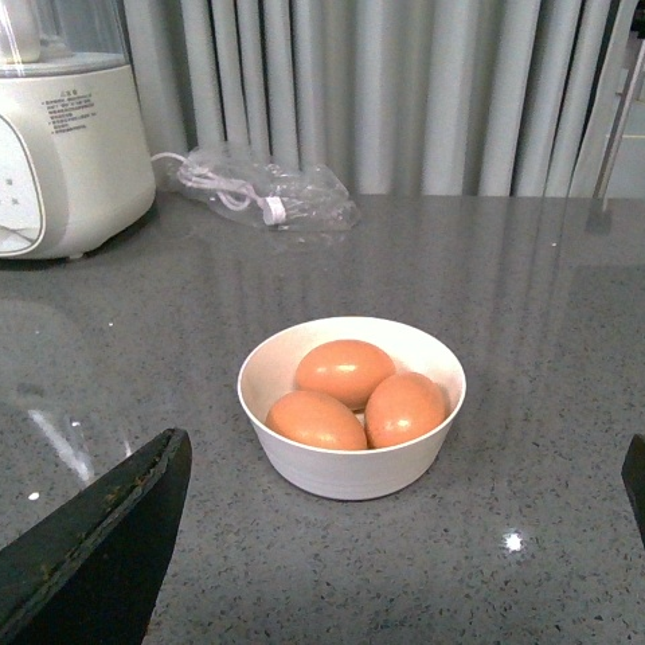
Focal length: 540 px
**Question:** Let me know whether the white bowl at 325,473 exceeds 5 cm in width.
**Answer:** Yes.

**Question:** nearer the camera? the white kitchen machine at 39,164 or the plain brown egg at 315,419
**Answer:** The plain brown egg.

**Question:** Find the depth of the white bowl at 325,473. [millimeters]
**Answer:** 248 mm.

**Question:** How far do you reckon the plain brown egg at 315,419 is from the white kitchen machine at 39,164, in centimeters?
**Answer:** 35.4 cm.

